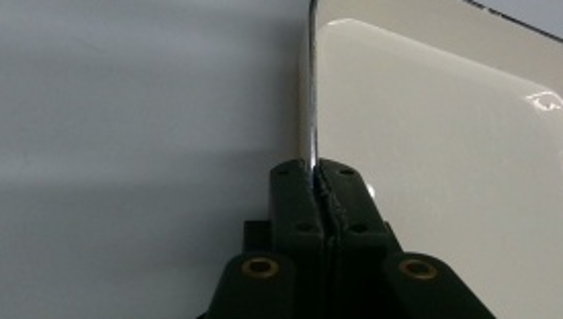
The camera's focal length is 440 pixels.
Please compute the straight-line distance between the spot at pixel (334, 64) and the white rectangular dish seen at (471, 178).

6.7 cm.

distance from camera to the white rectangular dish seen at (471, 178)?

16.8 cm.

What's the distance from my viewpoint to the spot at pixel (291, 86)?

14.3 cm.

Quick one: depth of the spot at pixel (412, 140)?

16.3 cm.

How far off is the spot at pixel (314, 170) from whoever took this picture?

10.0 cm.

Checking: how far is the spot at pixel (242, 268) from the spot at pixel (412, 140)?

11.1 cm.

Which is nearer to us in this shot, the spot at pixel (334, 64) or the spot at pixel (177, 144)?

The spot at pixel (177, 144).

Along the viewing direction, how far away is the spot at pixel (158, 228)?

11.3 cm.

